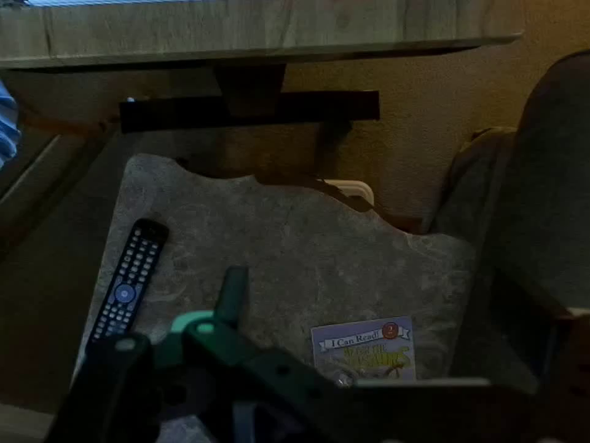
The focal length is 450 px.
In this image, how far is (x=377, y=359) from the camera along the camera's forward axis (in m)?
0.680

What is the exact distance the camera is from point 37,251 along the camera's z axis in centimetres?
123.3

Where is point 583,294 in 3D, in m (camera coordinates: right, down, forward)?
(0.355, 0.090, 0.561)

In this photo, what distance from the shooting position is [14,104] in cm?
74.8

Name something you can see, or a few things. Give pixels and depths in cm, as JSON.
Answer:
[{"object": "remote", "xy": [131, 280], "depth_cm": 62.9}, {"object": "booklet", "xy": [364, 347], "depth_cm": 67.7}]

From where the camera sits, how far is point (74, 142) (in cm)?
111.3

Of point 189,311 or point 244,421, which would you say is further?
point 189,311

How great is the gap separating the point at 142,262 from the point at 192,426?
0.258 metres

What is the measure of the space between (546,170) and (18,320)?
131.3 cm

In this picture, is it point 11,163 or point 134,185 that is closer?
point 134,185

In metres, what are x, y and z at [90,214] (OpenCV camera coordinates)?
(-0.567, -0.020, 1.242)

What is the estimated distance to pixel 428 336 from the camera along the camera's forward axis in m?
0.688

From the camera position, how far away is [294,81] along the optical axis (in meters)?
1.276

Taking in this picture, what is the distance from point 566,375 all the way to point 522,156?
642mm

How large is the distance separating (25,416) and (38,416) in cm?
3.0

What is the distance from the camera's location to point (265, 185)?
66.5 cm

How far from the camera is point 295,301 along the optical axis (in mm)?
668

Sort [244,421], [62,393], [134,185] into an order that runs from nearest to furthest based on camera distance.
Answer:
[244,421] → [134,185] → [62,393]
